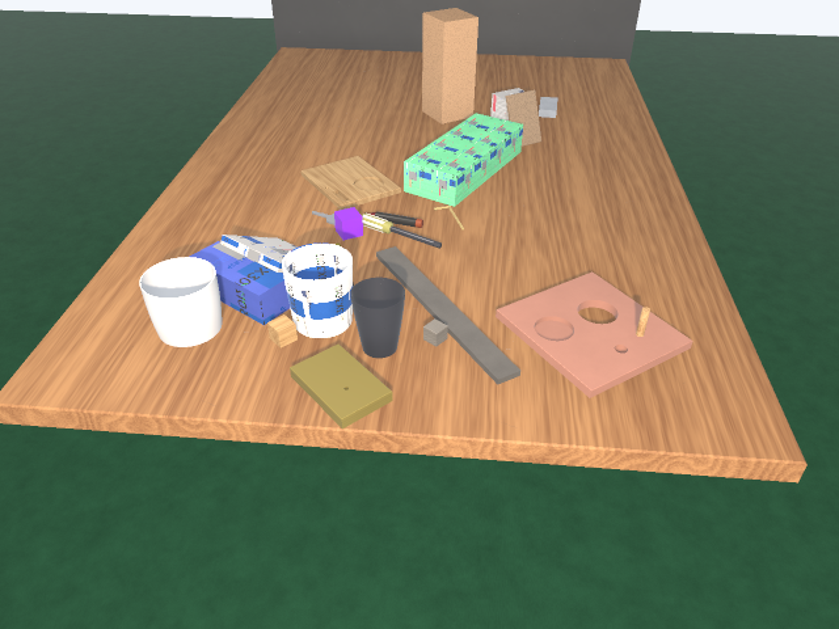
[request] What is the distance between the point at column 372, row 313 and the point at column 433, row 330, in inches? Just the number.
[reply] 3.5
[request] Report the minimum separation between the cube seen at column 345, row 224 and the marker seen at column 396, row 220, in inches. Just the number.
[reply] 1.0
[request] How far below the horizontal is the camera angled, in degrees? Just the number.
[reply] 38
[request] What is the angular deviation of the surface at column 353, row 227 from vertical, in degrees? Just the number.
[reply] 1
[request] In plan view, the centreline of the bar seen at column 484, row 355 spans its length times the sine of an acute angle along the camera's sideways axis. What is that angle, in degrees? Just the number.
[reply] 30
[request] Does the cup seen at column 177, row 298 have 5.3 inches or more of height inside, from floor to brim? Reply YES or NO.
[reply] NO
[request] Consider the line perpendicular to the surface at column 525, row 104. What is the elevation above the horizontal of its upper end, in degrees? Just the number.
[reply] 23
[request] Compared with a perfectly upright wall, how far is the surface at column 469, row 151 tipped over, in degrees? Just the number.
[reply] 90
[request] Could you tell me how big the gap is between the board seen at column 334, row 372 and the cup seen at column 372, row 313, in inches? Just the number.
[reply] 0.8
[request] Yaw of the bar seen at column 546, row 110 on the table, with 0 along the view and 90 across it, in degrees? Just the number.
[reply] 10
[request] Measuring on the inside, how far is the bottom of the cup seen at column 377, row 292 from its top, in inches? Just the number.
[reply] 2.8
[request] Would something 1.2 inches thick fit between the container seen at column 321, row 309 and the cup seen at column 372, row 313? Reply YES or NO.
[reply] NO
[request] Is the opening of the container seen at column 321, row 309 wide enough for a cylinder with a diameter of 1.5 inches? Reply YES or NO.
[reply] YES
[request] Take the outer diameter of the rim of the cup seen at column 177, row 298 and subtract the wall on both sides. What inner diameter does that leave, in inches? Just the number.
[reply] 3.1
